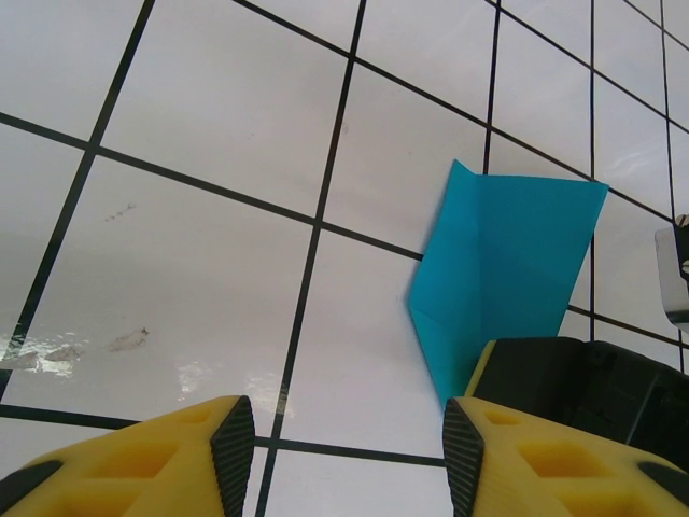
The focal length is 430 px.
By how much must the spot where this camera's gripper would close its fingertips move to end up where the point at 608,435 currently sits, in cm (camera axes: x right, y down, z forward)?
(8.4, 2.2, 4.2)

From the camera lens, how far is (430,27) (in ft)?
0.872

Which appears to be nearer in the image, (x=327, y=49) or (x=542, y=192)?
(x=327, y=49)

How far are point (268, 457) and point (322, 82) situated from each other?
18.2 cm

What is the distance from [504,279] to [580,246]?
1.83 inches

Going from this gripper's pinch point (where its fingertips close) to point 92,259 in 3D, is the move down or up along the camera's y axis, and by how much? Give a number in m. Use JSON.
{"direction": "up", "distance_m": 0.035}

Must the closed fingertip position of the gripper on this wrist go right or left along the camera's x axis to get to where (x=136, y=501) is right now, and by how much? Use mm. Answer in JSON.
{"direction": "left", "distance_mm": 29}

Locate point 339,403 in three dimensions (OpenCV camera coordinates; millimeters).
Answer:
(-1, 65, 193)

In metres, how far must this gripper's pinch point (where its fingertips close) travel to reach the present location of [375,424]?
0.114

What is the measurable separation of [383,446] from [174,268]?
12.4cm

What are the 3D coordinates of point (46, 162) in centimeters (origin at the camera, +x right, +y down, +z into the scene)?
(-11.3, -3.8, 16.1)

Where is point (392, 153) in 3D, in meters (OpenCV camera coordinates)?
(0.027, -0.059, 0.234)

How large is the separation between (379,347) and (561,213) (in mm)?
134

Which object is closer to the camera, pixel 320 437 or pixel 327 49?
pixel 320 437

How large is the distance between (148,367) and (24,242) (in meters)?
0.064

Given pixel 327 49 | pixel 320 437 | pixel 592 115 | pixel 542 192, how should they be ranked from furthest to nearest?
pixel 592 115 → pixel 542 192 → pixel 327 49 → pixel 320 437

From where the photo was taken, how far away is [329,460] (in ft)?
0.611

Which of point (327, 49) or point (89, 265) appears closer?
point (89, 265)

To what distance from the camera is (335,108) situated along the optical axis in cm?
22.4

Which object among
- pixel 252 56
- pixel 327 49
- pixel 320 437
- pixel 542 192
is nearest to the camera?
pixel 320 437

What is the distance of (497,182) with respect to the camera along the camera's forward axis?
0.257 metres

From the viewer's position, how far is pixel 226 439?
7.7 cm

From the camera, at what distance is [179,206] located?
0.179 meters

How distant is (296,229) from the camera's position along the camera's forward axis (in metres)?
0.201

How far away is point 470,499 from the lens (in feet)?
0.250

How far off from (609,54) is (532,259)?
23.5 cm

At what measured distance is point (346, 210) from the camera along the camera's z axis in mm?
214
